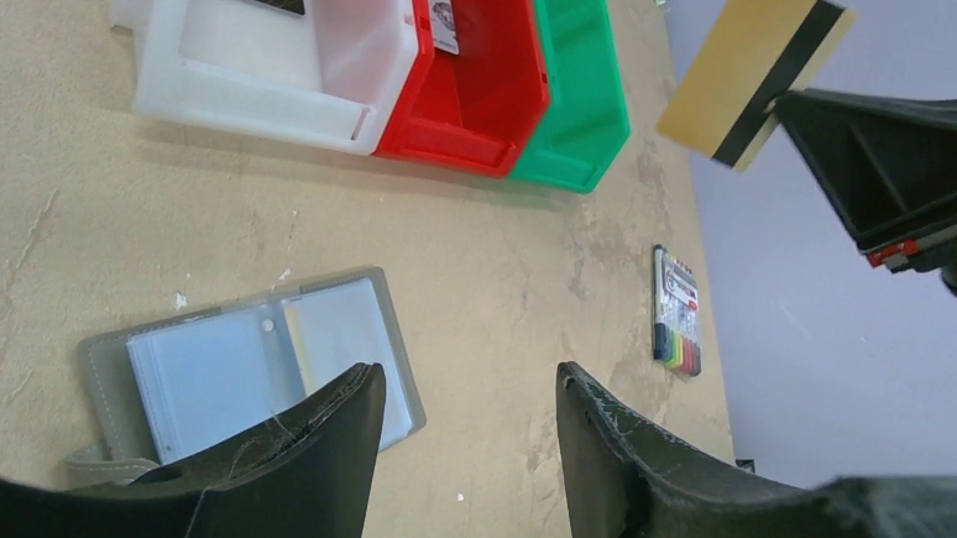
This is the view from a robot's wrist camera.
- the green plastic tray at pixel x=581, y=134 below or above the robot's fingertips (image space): Above
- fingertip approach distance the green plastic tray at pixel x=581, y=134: 13.3 in
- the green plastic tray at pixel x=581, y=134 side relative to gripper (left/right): Right
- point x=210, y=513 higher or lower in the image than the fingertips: Lower
